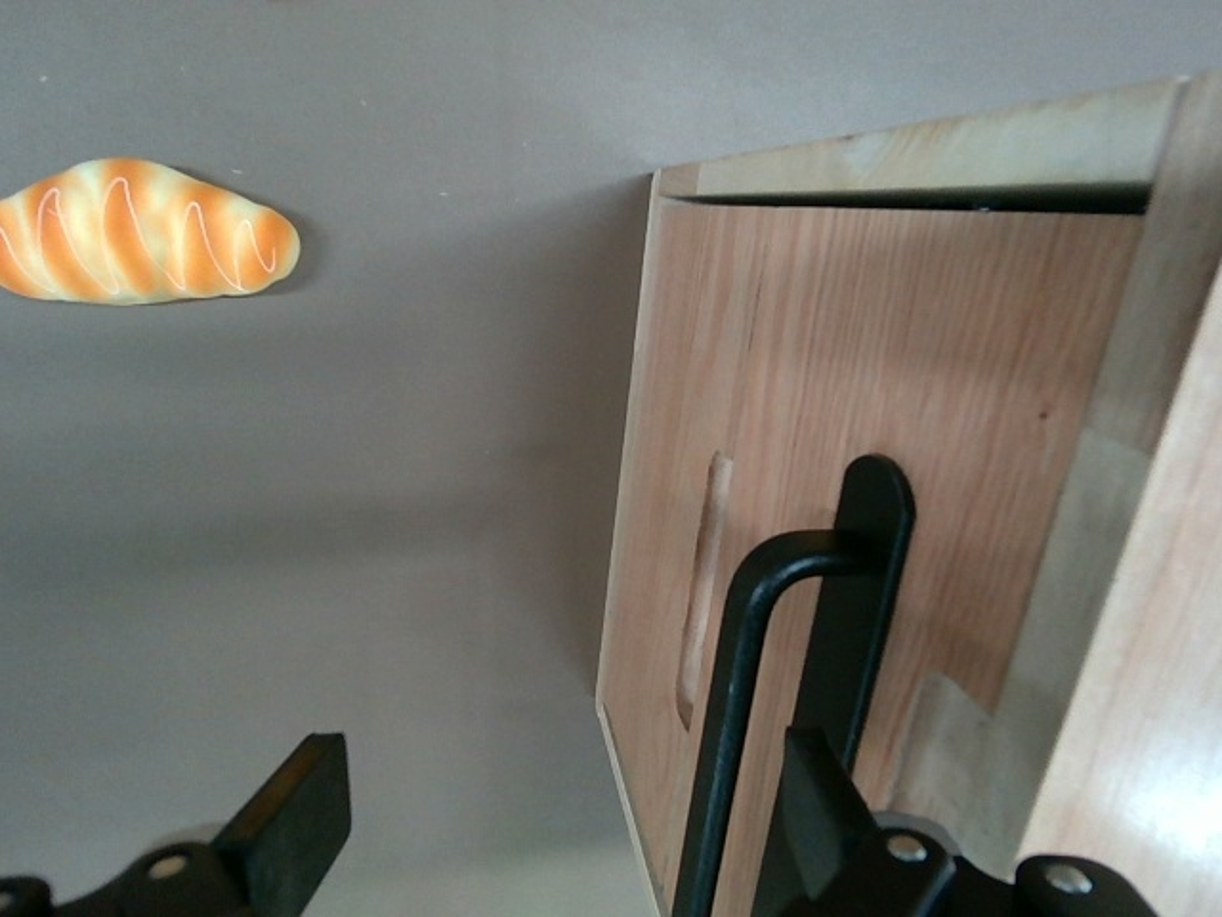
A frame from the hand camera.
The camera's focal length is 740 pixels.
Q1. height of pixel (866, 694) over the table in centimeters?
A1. 27.4 centimeters

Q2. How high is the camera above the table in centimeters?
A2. 41.1 centimeters

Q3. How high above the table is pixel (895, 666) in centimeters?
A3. 28.0 centimeters

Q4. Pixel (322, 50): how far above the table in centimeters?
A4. 0.0 centimeters

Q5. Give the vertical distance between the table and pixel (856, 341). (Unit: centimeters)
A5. 23.5 centimeters

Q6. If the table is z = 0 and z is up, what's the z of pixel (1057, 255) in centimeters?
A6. 29.6 centimeters

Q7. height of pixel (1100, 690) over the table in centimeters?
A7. 32.9 centimeters

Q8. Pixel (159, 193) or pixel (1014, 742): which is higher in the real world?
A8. Pixel (1014, 742)

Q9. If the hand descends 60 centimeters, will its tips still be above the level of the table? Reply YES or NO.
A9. NO

